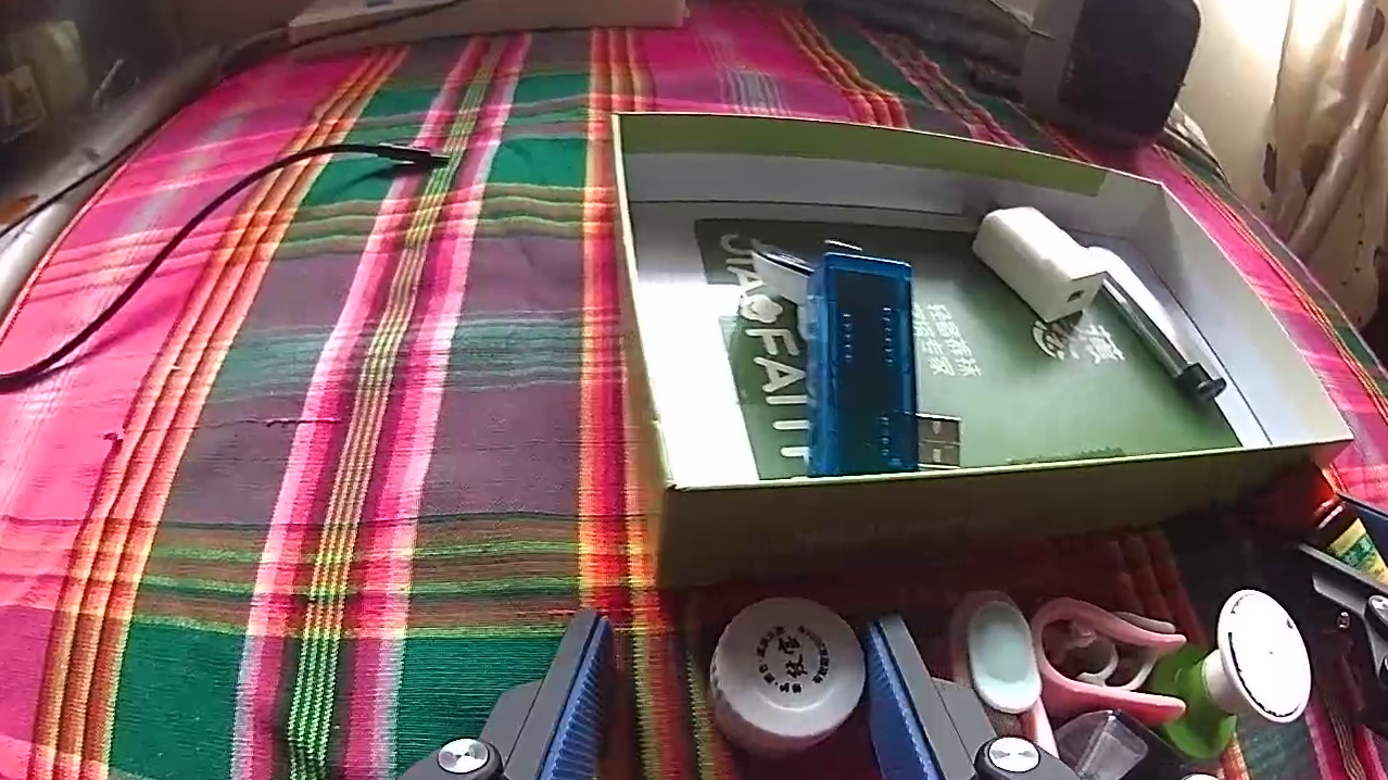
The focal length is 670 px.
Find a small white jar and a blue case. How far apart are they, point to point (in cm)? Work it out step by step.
Small white jar: pixel (787, 670), depth ≈ 11.4 cm
Blue case: pixel (862, 356), depth ≈ 14.7 cm
Difference across the image ≈ 6.3 cm
Depth difference = 14.7 - 11.4 = 3.3 cm
Total distance = √(difference across the image² + depth difference²) = √(6.3² + 3.3²) = 7.1 cm
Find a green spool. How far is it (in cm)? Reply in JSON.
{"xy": [1225, 678], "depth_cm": 11.1}
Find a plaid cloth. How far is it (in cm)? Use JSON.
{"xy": [298, 477], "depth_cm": 13.8}
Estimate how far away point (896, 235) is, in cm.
22.8
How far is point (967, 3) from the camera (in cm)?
40.6
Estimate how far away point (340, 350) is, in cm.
16.3
